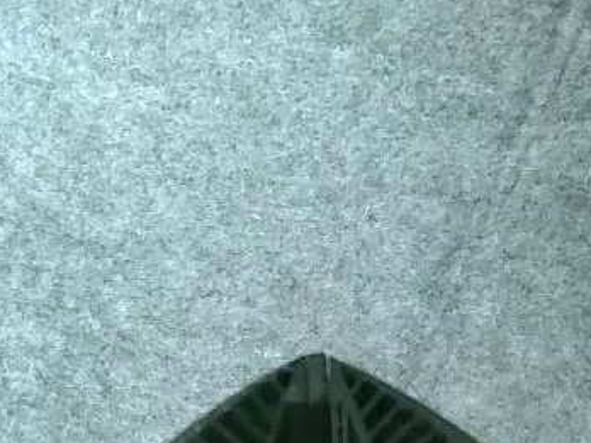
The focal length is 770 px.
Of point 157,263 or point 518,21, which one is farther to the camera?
point 157,263

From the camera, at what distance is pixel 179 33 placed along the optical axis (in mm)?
268

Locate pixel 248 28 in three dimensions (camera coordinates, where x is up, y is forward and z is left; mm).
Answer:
(64, 260, 15)

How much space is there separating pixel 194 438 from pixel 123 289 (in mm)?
175

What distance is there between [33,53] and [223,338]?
0.396 ft

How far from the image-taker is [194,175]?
0.880ft

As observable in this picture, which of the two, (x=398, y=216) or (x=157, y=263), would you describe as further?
(x=157, y=263)

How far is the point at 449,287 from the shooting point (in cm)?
24.4

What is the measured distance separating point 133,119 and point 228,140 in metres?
0.035

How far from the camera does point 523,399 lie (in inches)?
9.28

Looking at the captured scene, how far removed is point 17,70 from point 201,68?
69 millimetres

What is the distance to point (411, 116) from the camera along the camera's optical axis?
24.5 centimetres

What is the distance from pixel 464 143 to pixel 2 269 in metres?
0.172

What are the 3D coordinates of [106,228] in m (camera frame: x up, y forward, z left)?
(-0.003, 0.279, 0.066)

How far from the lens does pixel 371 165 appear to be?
250mm

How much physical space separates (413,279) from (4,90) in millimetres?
161

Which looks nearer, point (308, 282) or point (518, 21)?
point (518, 21)

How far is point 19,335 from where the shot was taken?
29.0 cm

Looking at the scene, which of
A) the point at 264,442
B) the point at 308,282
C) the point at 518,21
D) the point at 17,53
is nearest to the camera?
the point at 264,442

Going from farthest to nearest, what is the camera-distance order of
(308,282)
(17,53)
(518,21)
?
(17,53), (308,282), (518,21)

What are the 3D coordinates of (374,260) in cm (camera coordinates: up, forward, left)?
(-1.3, 25.1, -2.6)

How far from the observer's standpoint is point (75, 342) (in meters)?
0.284

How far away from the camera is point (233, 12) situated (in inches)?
10.30
